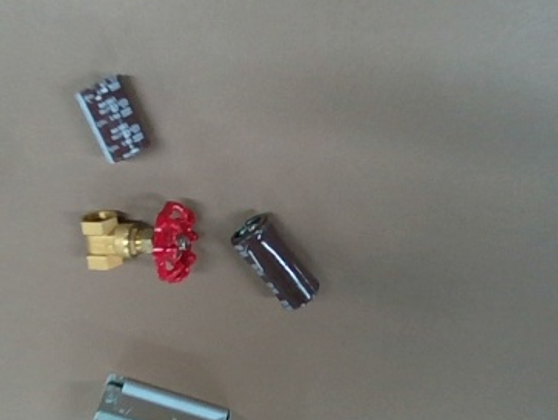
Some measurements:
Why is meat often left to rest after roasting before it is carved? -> Resting helps the meat hold on to its juices when it is cut.
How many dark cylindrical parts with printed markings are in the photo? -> Two
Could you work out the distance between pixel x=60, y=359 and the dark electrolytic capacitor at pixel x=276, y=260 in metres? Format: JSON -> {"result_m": 0.185}
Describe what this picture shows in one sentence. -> A brass valve and some capacitors lie on a plain brownish surface, with part of a pale metallic object at the bottom edge.
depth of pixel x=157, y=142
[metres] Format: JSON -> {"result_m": 0.380}
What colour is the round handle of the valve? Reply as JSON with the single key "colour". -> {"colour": "red"}
